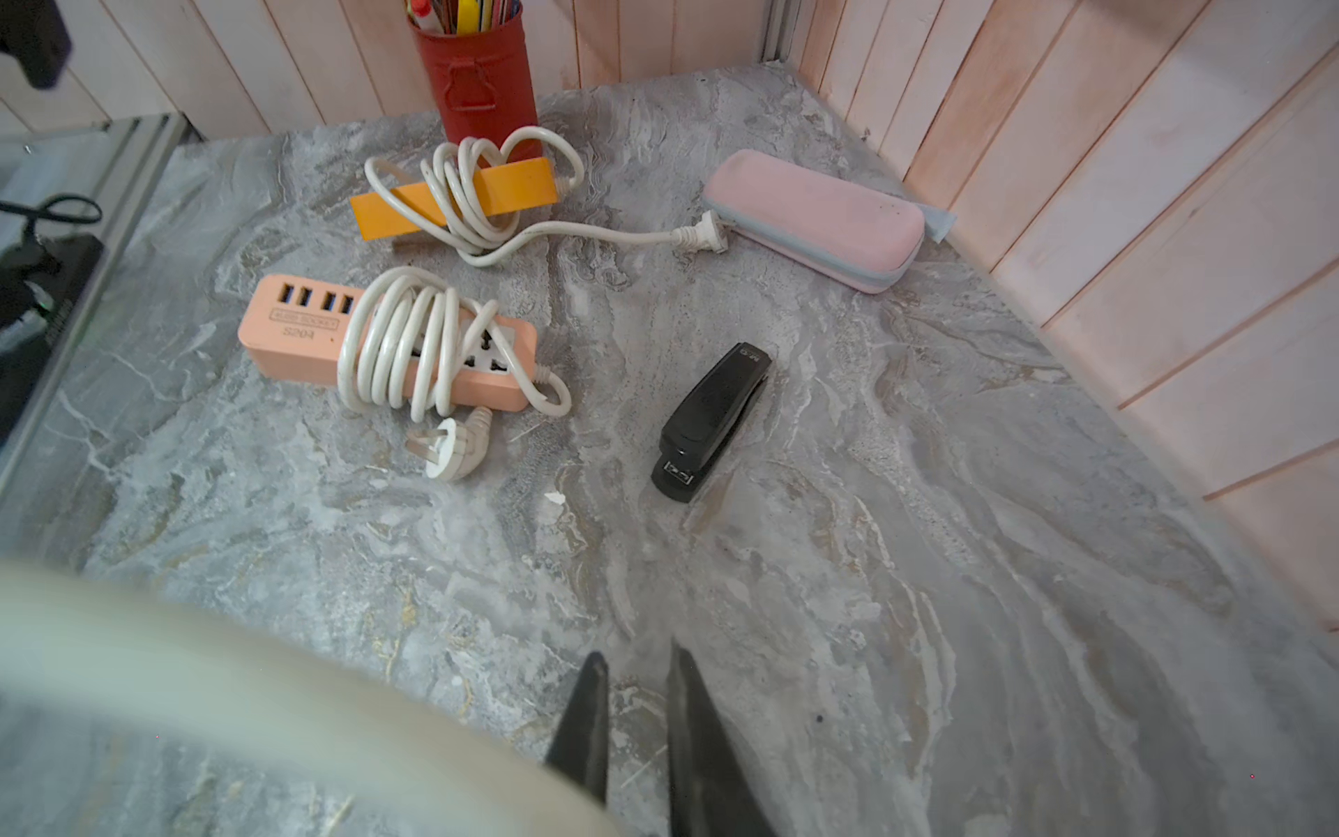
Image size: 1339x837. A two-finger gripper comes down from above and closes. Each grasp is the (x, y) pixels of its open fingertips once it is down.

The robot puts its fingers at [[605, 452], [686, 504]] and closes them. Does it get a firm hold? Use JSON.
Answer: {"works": false, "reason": "slips"}

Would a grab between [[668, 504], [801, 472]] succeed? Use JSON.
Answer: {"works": false, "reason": "slips"}

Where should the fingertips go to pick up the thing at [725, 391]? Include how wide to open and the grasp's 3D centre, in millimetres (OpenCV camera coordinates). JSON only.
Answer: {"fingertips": [[672, 398], [759, 442]], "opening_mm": 62, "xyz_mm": [46, 4, 298]}

